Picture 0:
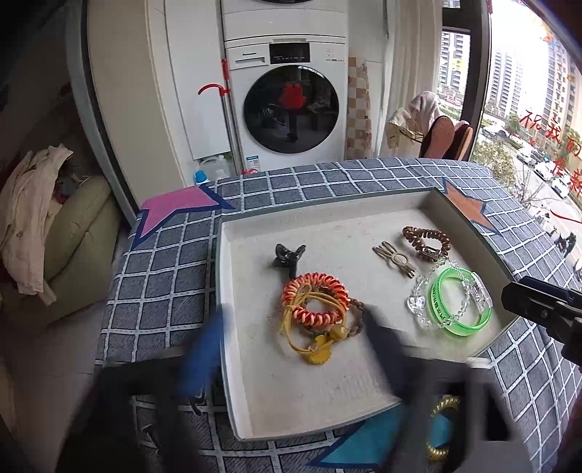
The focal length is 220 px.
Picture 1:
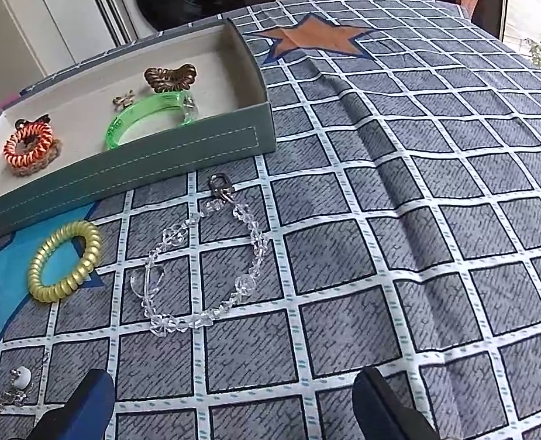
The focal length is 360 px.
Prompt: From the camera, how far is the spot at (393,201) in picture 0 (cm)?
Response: 26.7 cm

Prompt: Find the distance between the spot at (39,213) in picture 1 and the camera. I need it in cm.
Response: 21.5 cm

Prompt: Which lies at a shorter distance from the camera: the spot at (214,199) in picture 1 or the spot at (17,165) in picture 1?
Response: The spot at (214,199) in picture 1

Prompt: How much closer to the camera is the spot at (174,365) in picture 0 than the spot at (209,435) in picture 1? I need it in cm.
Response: 4.9 cm

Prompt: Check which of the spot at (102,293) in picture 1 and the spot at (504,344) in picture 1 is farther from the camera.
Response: The spot at (102,293) in picture 1

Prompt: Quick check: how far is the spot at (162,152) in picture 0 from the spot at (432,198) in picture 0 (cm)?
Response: 89.3 cm

